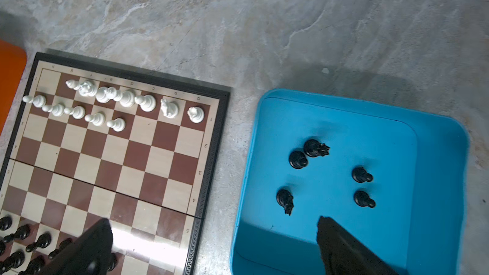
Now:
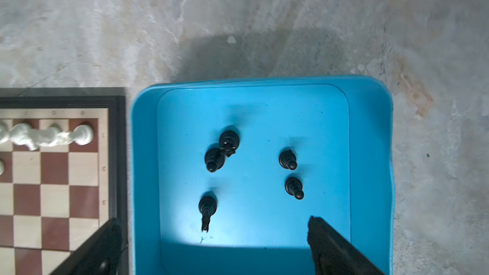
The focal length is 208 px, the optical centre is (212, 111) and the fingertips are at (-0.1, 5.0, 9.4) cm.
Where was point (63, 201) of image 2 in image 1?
[166, 164]
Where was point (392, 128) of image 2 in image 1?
[467, 162]
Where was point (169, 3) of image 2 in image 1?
[280, 33]
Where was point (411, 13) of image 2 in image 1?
[478, 82]
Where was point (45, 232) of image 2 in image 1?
[144, 186]
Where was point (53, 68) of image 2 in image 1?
[177, 60]
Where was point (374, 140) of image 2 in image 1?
[446, 170]
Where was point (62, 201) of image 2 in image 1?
[166, 164]
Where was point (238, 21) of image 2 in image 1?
[333, 58]
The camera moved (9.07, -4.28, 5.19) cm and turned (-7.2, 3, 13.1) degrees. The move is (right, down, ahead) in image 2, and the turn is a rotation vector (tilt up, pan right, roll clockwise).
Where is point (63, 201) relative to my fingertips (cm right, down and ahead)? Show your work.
Match in image 1: (166, 164)
Lens distortion: small
With the camera's turn undone = (166, 164) rotated by (7.2, -3, -13.1) degrees = (166, 148)
Disparity in x = 166 - 63 = 103 px
Pixels from centre = 166 - 212 = -46 px
Depth = (focal length * move right - pixels from centre * move ahead) / disparity = (208 * 9.07 - (-46) * 5.19) / 103 = (1886.56 - (-238.74)) / 103 = 2125.3 / 103 = 20.6 cm
Right of the camera ~ -14.9 cm
Down from the camera ~ 8.5 cm
From the fingertips = (right, down, depth) - fingertips = (-14.9, 8.5, 20.6) - (-0.1, 5.0, 9.4) = (-14.8, 3.5, 11.2) cm
Between the fingers? no
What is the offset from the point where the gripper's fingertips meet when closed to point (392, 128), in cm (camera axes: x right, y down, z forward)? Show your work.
Match in image 1: (467, 162)
Lens distortion: small
With the camera's turn undone = (467, 162) rotated by (7.2, -3, -13.1) degrees = (442, 79)
Disparity in x = 442 - 392 = 50 px
Pixels from centre = 442 - 212 = 230 px
Depth = (focal length * move right - pixels from centre * move ahead) / disparity = (208 * 9.07 - 230 * 5.19) / 50 = (1886.56 - 1193.7) / 50 = 692.86 / 50 = 13.9 cm
Right of the camera = (x - centre x) * depth / focal length = (392 - 212) * 13.9 / 208 = 12.0 cm
Down from the camera = (y - centre y) * depth / focal length = (128 - 111) * 13.9 / 208 = 1.1 cm
From the fingertips = (right, down, depth) - fingertips = (12.0, 1.1, 13.9) - (-0.1, 5.0, 9.4) = (12.1, -3.9, 4.5) cm
Between the fingers? no
